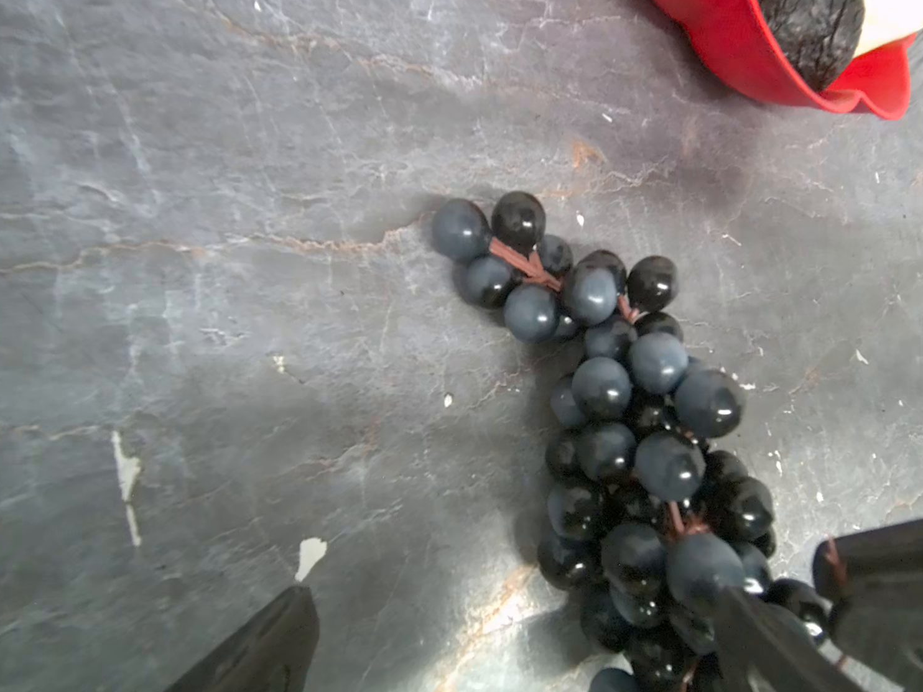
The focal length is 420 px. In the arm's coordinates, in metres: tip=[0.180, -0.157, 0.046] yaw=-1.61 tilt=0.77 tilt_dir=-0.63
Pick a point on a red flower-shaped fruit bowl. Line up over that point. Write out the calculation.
Red flower-shaped fruit bowl: pixel (721, 17)
Spot straight below the gripper: (446, 560)
Offset right in the picture ≈ 0.106 m
Offset up in the picture ≈ 0.203 m
Picture right, in the arm's axes = (cos(yaw), sin(yaw)) = (cos(-1.61), sin(-1.61)) = (-0.039, -0.999)
Picture up, in the arm's axes = (-sin(yaw), cos(yaw)) = (0.999, -0.039)
Move = offset right × picture right + offset up × picture up = 0.106 × (-0.039, -0.999) + 0.203 × (0.999, -0.039) = (0.199, -0.114) m
Target = tip + move = (0.180, -0.157) + (0.199, -0.114) = (0.379, -0.271) m
Distance to move = √(0.199² + (-0.114)²) = 0.229 m
Already lined up (within 0.02 m)? 0.229 ≥ 0.02, so no
